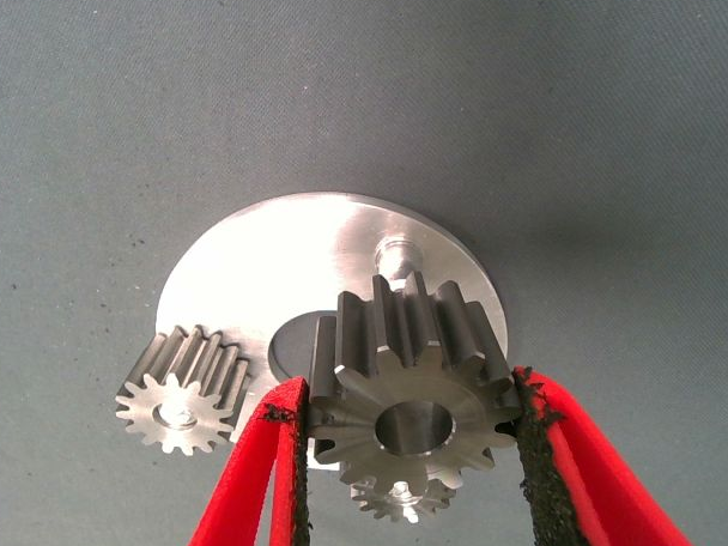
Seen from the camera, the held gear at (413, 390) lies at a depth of 84 millimeters.
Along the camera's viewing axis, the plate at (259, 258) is 159 millimeters out.
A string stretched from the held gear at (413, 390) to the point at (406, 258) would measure 74 millimeters.
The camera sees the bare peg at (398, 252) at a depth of 153 millimeters.
